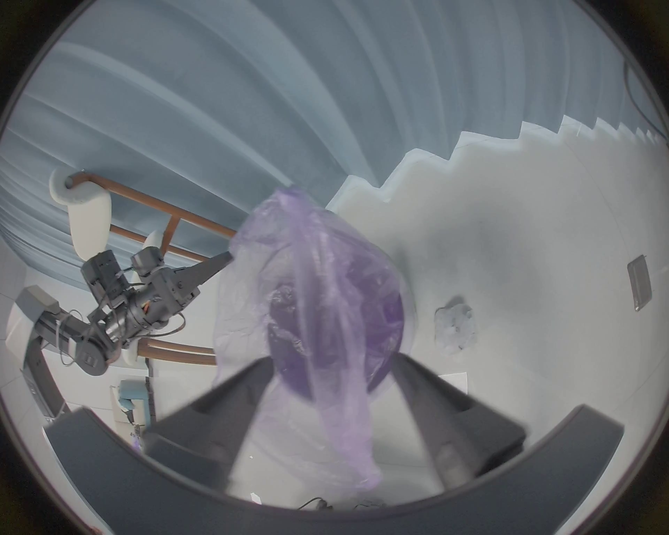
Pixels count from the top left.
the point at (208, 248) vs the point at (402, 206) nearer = point at (402, 206)
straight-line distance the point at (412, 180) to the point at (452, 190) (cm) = 11.4
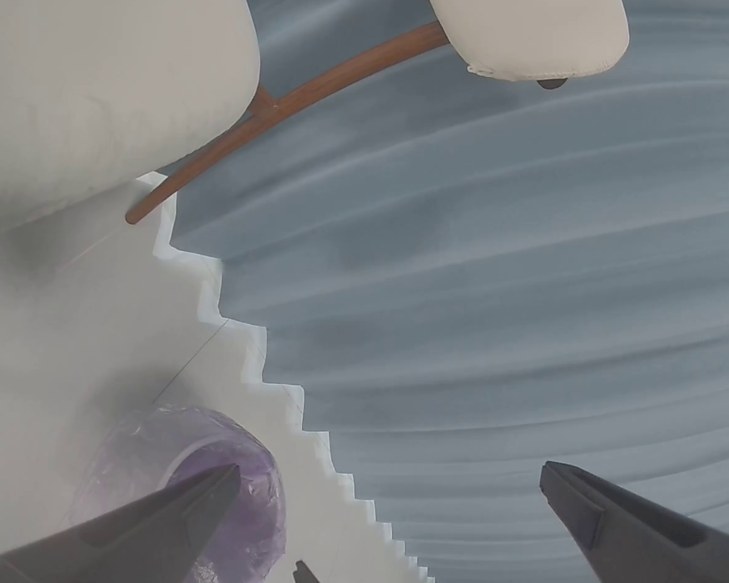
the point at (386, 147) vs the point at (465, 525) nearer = point at (386, 147)
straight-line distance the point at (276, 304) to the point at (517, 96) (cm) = 52.6
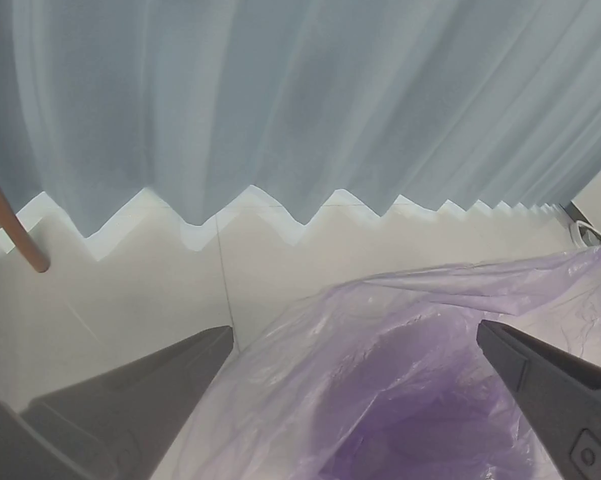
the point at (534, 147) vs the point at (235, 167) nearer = point at (235, 167)
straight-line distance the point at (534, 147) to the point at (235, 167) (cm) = 88.0
